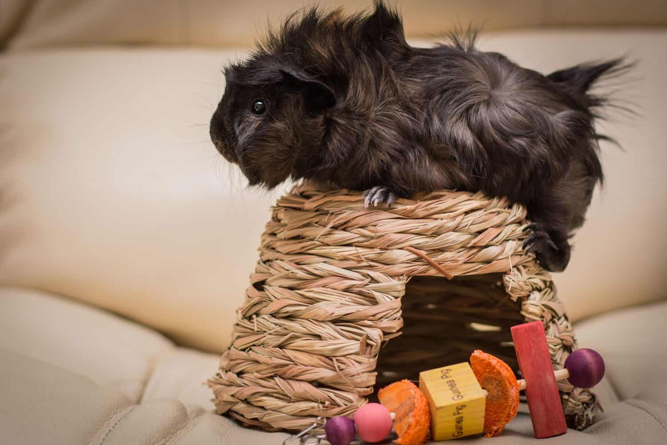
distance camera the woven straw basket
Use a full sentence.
From the viewpoint of this photo, the woven straw basket is 46.8 cm away.
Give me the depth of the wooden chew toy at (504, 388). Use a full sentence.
The range from the camera to the wooden chew toy at (504, 388) is 44.8 cm.
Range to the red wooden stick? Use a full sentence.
The red wooden stick has a depth from the camera of 46.0 cm.
